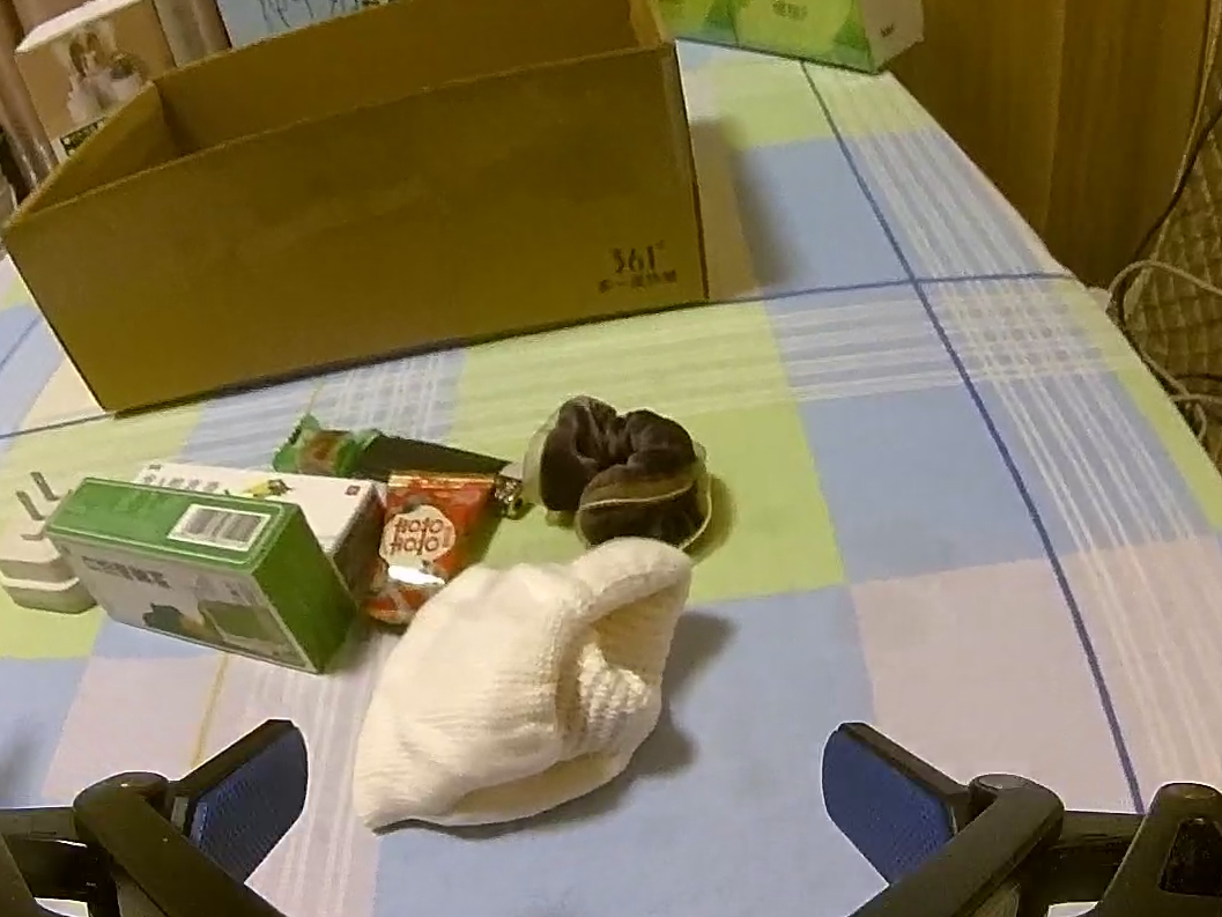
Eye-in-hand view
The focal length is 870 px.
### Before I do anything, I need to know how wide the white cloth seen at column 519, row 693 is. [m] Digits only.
0.092

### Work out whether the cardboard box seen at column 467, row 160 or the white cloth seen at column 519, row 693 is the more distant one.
cardboard box

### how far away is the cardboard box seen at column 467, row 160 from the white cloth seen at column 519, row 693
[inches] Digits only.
9.1

